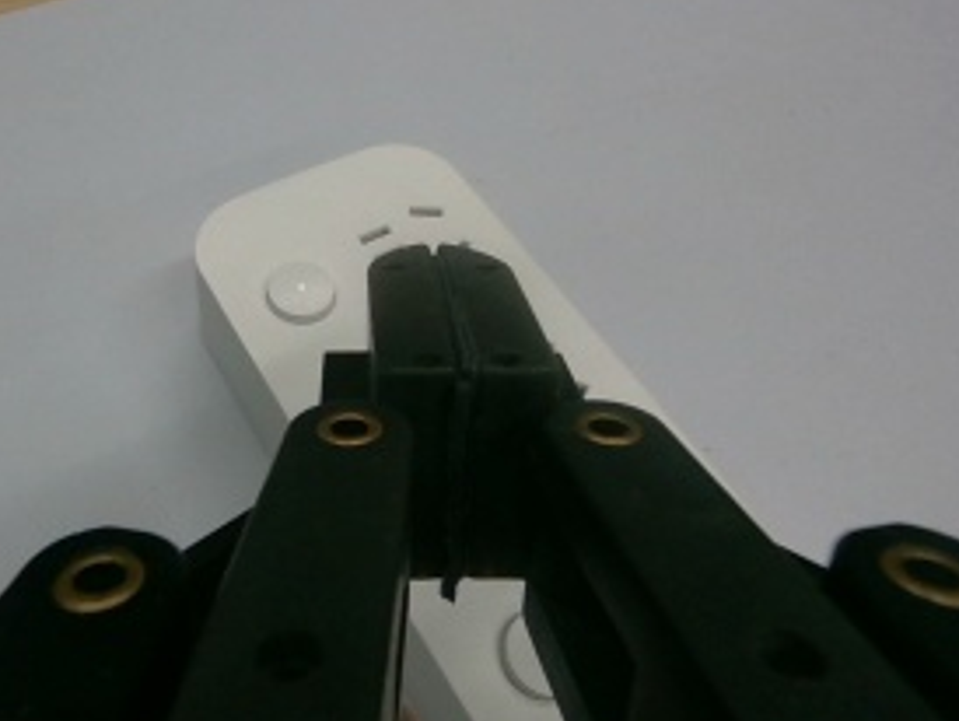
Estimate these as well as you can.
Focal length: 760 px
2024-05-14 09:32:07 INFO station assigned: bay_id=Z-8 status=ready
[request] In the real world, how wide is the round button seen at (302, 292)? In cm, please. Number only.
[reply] 1.5
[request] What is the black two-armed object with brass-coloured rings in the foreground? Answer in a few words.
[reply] A robot gripper
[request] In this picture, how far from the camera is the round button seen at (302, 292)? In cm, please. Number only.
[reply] 16.2
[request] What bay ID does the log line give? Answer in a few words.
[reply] Z-8
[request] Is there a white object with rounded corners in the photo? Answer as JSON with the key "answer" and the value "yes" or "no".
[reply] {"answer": "yes"}
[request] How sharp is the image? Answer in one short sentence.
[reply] The image is somewhat soft and lacks fine detail.
